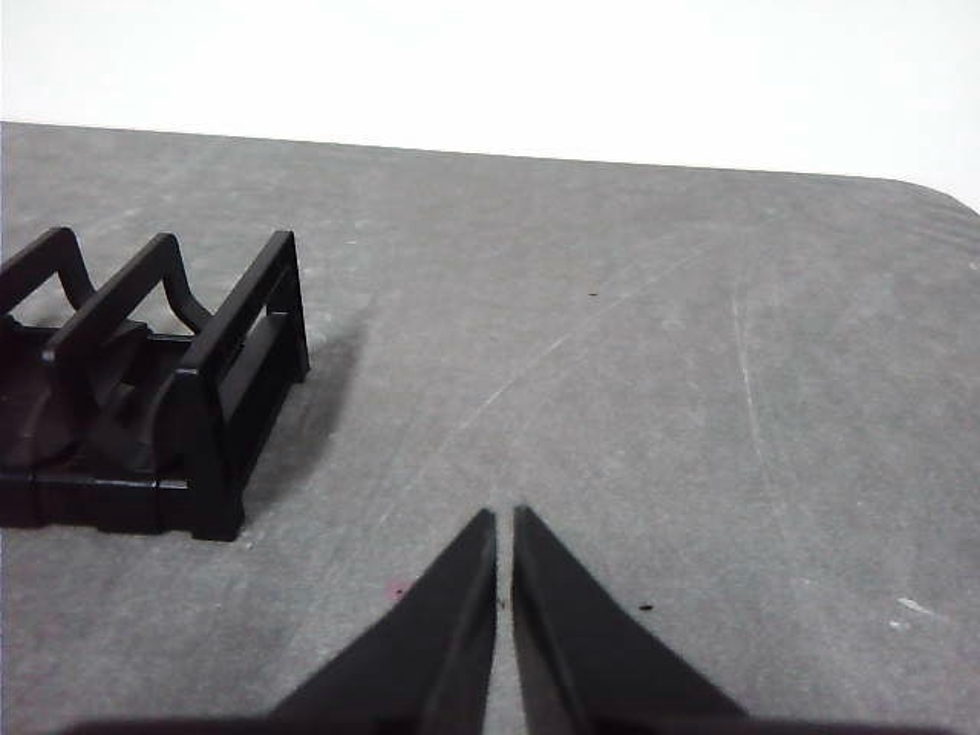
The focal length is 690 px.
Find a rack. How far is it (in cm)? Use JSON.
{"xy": [146, 391], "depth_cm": 31.0}
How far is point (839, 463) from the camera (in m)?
0.33
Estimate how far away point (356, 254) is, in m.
0.48
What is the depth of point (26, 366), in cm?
33.3
